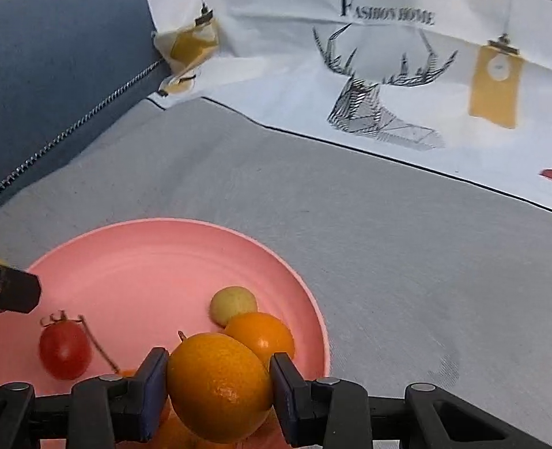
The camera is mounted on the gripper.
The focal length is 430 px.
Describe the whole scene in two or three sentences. A black gripper has a round orange fruit between its fingers, above a pink dish holding more fruit and a small red tomato-like item. The dish rests on a plain grey surface. Behind it lies white material printed with a stag's head, yellow tag shapes and lettering.
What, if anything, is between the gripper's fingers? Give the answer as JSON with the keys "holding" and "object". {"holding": true, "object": "a round orange fruit"}
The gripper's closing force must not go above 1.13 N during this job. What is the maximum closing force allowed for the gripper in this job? The maximum closing force allowed is 1.13 N.
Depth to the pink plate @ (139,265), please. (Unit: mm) 274 mm
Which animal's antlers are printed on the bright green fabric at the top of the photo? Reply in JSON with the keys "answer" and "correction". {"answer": "a deer or stag", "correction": "the fabric is white, not bright green"}
